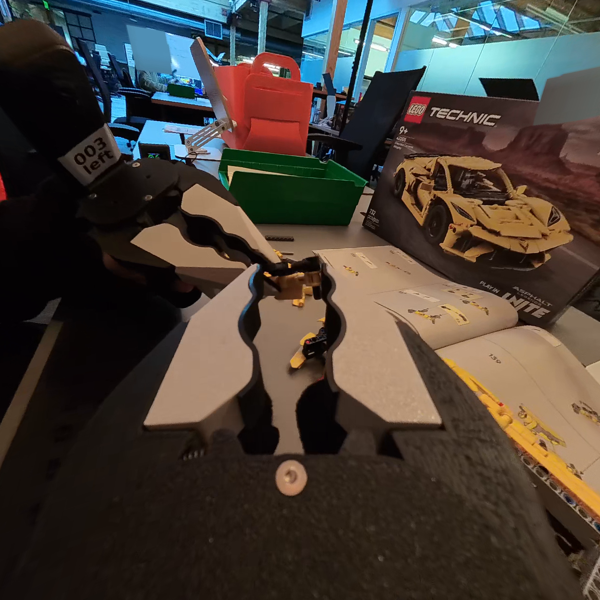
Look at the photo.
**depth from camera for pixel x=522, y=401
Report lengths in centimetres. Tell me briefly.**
Looking through the camera, pixel x=522, y=401 is about 26.6 cm away.

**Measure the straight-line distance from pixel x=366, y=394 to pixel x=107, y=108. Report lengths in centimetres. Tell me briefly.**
Pixel x=366, y=394 and pixel x=107, y=108 sit about 337.1 cm from each other.

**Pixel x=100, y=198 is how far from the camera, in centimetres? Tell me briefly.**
The camera is separated from pixel x=100, y=198 by 18.4 cm.

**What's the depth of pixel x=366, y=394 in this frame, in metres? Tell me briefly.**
In camera coordinates, pixel x=366, y=394 has a depth of 0.070 m.

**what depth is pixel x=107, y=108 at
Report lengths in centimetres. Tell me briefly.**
Measured from the camera, pixel x=107, y=108 is 234.1 cm away.

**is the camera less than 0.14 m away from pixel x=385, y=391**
Yes.

